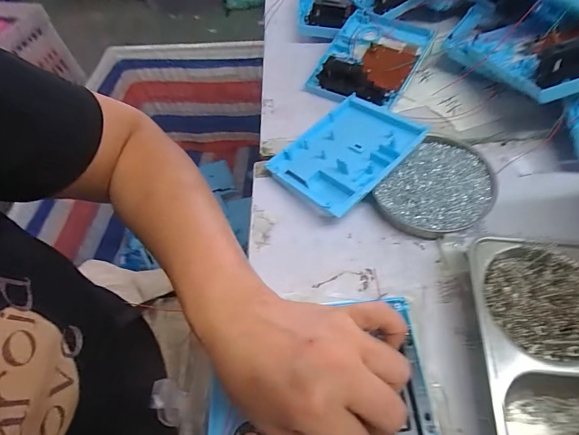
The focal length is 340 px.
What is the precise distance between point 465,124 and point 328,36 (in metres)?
0.27

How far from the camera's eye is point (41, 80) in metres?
0.26

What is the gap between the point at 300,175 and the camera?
1.355ft

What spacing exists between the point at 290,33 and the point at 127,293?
0.47 m

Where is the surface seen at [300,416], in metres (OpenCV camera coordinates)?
(0.006, 0.104, 0.178)

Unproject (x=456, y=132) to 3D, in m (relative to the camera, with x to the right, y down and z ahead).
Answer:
(0.215, -0.109, 0.420)

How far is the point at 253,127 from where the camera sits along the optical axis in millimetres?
1304

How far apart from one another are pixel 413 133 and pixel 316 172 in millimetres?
121

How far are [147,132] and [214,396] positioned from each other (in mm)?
227

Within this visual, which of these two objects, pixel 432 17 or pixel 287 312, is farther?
pixel 432 17

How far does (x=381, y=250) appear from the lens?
14.05 inches

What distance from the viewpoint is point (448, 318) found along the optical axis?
313 mm

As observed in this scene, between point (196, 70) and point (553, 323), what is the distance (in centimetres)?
114.6

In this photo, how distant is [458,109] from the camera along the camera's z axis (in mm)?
440

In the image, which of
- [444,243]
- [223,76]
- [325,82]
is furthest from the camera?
[223,76]

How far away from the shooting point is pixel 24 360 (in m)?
0.20

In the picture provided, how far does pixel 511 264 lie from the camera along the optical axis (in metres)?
0.29

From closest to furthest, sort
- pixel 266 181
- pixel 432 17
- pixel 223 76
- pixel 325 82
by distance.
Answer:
pixel 266 181 < pixel 325 82 < pixel 432 17 < pixel 223 76

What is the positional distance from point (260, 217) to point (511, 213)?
0.28m

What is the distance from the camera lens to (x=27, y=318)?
0.20 meters

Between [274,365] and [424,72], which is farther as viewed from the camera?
[424,72]

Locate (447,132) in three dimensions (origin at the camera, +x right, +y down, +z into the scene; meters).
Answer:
(0.206, -0.112, 0.427)

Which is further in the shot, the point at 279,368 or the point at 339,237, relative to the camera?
the point at 339,237
